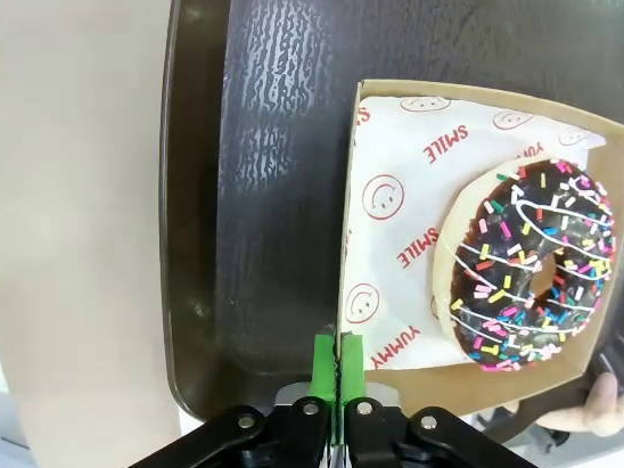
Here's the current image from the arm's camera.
In this picture, how far from the camera is the chocolate sprinkled donut at (526, 263) in mm? No need to be exact. Format: JSON
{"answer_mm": 160}
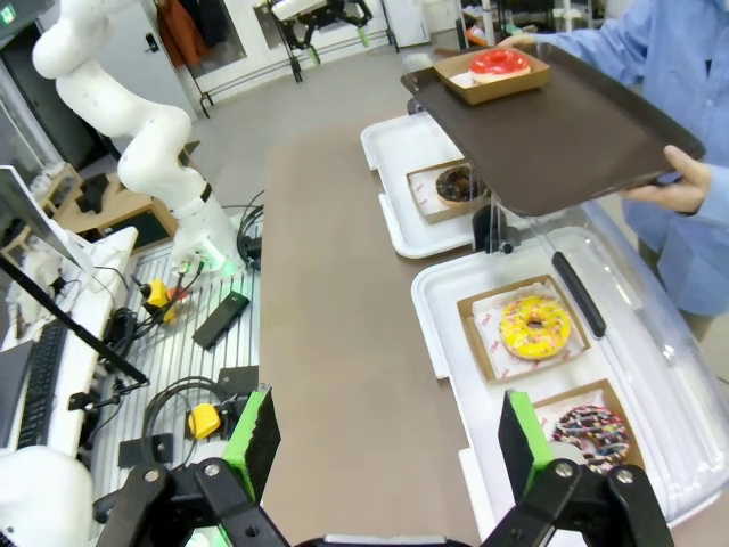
In this picture, how far from the camera is the red donut at (499, 62) in mm? No need to be exact. Format: JSON
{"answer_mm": 522}
